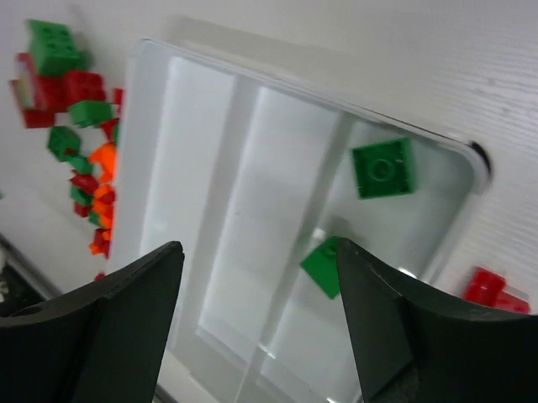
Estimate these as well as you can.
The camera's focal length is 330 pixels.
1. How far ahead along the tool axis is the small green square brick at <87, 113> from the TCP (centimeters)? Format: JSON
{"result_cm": 21}
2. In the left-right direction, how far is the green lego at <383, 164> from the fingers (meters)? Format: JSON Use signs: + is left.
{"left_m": -0.07}
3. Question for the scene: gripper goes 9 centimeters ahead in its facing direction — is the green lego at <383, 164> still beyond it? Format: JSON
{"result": false}
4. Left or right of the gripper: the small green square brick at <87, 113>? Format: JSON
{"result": "left"}
